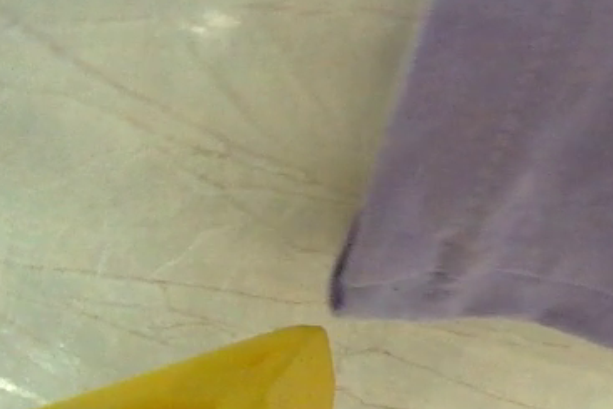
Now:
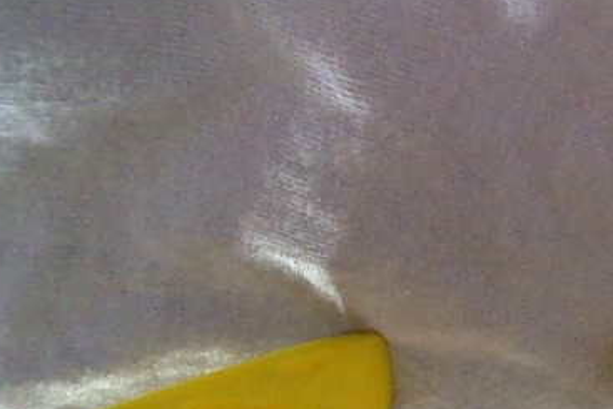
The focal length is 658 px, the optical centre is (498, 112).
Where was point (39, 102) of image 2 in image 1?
out of view
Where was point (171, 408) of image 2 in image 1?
on the gripper
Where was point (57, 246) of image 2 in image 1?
out of view
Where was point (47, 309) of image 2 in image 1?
out of view
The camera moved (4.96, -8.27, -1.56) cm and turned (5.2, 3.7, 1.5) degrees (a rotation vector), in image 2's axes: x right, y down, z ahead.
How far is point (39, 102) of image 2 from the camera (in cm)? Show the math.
Same point in image 1: out of view, so can't triangulate
Depth ≈ 6.8 cm
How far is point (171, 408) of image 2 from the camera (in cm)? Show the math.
Same point in image 1: it moves with the camera, so can't triangulate
Depth ≈ 6.8 cm
